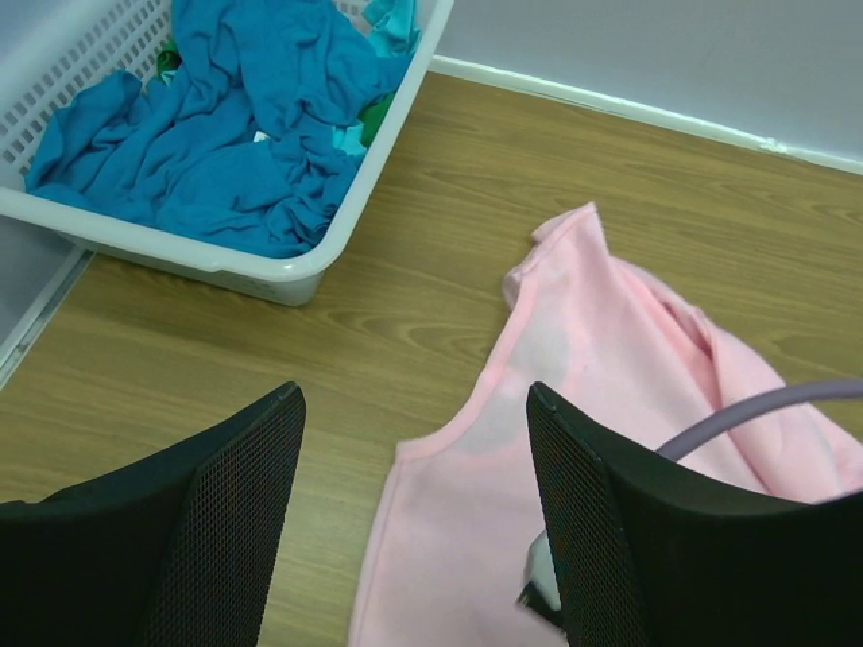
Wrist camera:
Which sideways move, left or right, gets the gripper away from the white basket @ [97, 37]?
Right

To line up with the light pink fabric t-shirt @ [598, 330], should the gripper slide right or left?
Right

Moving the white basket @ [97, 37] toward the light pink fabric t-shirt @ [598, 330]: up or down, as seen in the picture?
Down

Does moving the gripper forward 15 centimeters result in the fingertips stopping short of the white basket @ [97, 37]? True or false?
True

